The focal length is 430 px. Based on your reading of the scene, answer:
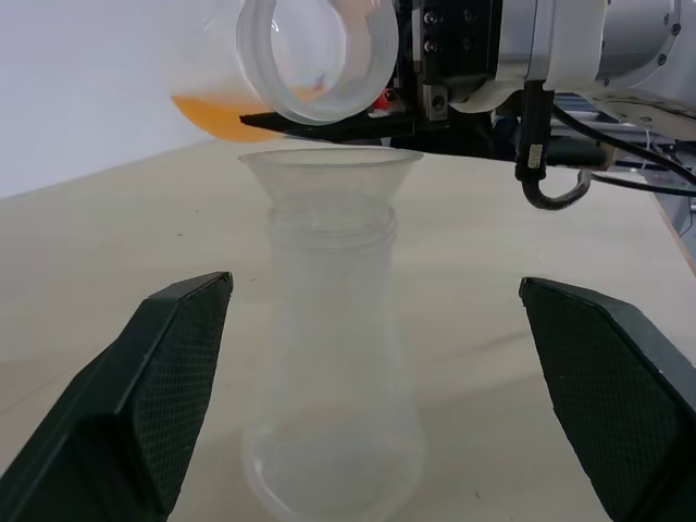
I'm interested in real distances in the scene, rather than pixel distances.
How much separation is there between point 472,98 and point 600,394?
0.14 meters

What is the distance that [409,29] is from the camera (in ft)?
0.56

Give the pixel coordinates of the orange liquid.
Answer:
(216, 109)

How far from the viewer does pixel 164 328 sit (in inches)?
2.62

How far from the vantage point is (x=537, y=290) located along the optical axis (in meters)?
0.10

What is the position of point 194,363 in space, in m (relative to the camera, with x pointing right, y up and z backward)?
(-0.028, -0.018, -0.077)

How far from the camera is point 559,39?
0.500 feet

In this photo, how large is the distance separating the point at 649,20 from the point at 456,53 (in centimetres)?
9.2

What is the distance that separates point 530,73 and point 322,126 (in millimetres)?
82

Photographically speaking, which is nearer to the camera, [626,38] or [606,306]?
[606,306]

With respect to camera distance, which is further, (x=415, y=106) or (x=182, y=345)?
(x=415, y=106)

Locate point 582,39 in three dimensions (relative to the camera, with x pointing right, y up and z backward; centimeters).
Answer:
(8.4, 8.0, -15.1)

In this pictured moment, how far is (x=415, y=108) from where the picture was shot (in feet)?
0.60

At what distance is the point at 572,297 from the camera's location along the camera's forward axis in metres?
0.08

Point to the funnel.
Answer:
(330,166)

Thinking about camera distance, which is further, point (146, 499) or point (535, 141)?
point (535, 141)

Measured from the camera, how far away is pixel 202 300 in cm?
8.3

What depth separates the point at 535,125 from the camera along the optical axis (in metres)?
0.17

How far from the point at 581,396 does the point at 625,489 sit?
0.049ft
